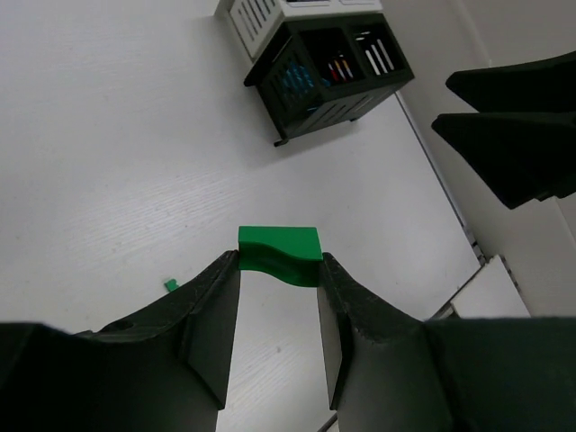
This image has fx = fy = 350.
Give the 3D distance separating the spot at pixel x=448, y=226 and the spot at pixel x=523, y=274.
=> 7.7 inches
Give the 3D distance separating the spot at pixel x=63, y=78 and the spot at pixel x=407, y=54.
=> 23.9 inches
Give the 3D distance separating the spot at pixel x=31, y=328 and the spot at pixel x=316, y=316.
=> 18.5 inches
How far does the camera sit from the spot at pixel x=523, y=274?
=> 27.7 inches
